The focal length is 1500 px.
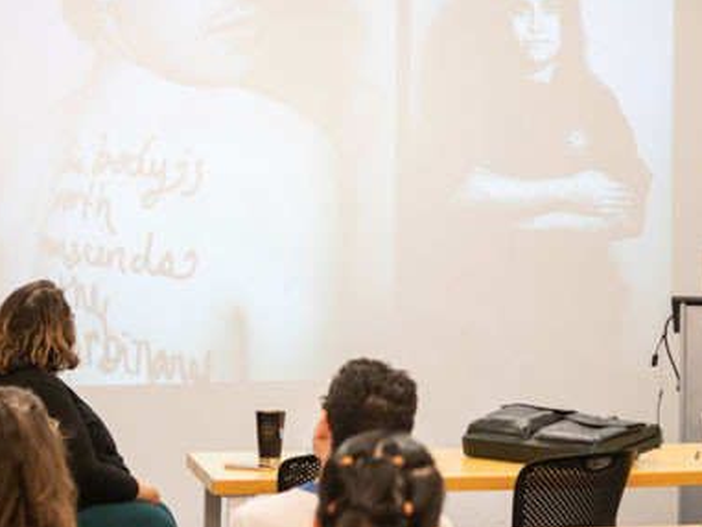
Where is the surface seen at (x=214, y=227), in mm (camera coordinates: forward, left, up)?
(6714, 605, 160)

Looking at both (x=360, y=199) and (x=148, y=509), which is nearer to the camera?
(x=148, y=509)

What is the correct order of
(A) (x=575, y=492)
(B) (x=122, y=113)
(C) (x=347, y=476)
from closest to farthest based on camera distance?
(C) (x=347, y=476), (A) (x=575, y=492), (B) (x=122, y=113)

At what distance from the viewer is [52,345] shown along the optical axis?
4400 mm

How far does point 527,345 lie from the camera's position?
6.97m

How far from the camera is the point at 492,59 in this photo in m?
6.92

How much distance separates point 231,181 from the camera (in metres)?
6.72

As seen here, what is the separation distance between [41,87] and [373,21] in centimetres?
150

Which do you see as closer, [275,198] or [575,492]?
[575,492]

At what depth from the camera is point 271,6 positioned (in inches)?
265

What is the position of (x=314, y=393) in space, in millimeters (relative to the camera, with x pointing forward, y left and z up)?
(6838, 166, -591)

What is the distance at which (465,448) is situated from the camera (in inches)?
196

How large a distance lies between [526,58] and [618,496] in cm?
293

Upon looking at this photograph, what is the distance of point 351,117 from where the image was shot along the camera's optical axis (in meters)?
6.80

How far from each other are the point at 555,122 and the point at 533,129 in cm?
11

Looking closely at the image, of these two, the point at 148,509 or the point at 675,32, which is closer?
the point at 148,509

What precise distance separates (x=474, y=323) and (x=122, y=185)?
1717 millimetres

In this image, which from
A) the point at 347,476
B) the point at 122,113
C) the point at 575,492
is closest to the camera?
the point at 347,476

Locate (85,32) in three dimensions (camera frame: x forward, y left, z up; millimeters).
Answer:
(6604, 1155, 1009)

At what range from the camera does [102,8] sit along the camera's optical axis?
6610 millimetres

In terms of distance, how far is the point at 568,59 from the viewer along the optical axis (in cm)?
699

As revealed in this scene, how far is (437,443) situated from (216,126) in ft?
5.88

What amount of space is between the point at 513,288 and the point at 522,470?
2.79m
